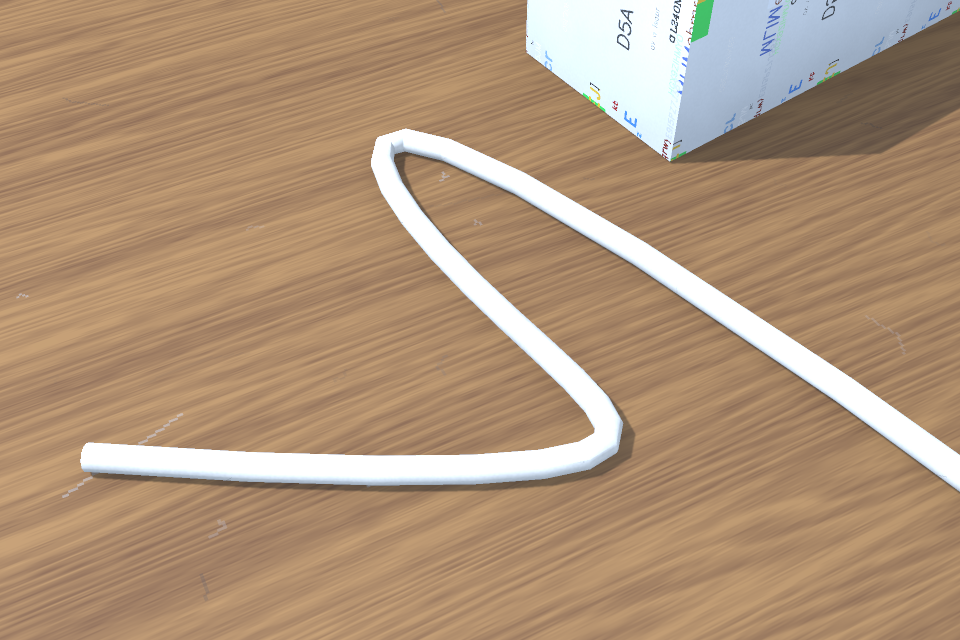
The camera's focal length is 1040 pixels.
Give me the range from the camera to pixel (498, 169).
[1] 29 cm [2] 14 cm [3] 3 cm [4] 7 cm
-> [1] 29 cm
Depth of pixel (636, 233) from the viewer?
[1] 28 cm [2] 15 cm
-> [1] 28 cm
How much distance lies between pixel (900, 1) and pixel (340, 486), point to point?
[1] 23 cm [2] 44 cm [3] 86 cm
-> [1] 23 cm
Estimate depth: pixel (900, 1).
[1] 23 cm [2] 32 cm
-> [2] 32 cm
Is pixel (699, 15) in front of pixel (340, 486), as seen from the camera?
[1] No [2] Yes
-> [1] No
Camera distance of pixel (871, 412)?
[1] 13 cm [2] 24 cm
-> [2] 24 cm
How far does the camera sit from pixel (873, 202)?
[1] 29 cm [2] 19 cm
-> [1] 29 cm
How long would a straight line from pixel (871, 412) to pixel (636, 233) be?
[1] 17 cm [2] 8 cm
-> [2] 8 cm
